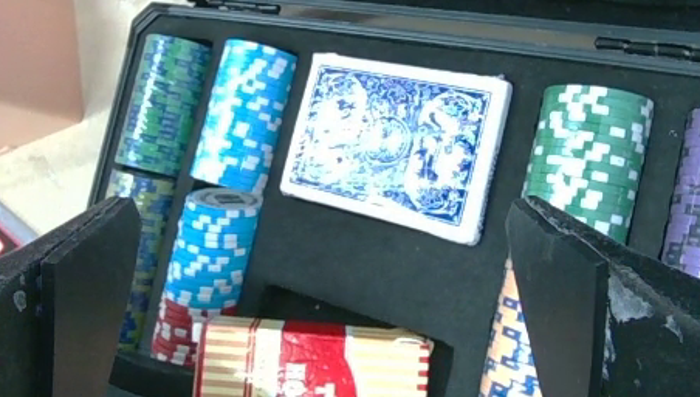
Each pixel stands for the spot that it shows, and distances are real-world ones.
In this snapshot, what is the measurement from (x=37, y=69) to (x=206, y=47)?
14.9 centimetres

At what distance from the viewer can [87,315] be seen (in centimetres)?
11.8

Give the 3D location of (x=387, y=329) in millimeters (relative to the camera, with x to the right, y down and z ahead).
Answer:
(15, 52, 279)

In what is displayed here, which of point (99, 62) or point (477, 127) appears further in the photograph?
point (99, 62)

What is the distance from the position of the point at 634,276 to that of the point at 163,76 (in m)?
0.275

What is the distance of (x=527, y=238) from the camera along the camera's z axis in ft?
0.453

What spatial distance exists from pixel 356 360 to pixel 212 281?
79 mm

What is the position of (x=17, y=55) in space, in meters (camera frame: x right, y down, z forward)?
(-0.205, -0.088, 0.400)

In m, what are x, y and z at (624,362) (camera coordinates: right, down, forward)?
(0.038, 0.022, 0.096)

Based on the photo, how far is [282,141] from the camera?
0.312 metres

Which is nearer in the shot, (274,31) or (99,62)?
(274,31)

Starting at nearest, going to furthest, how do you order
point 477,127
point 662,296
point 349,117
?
point 662,296 < point 477,127 < point 349,117

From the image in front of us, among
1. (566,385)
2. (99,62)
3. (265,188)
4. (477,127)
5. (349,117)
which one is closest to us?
(566,385)

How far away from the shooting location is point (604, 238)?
11.9cm

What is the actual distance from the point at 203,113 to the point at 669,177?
0.210m

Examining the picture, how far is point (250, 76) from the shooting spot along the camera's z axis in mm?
304

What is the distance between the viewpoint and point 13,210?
1.510 feet

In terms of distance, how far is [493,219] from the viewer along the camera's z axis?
265 mm

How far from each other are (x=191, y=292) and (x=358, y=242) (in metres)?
0.081

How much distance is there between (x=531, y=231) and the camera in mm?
135

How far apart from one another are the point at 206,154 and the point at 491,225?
0.132 m

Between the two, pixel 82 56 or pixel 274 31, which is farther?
pixel 82 56

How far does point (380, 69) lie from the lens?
0.286 meters
